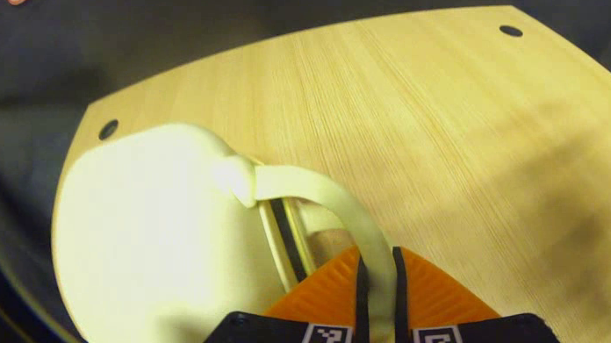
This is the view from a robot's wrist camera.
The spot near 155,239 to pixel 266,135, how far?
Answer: It comes to 0.18 m.
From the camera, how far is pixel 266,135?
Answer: Estimated at 0.31 m.
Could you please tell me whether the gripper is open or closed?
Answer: The gripper is closed around the pale, curved handle.
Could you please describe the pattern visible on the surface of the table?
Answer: The table has a light wood-grain pattern with fine streaks.
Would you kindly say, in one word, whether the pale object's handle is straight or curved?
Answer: Curved
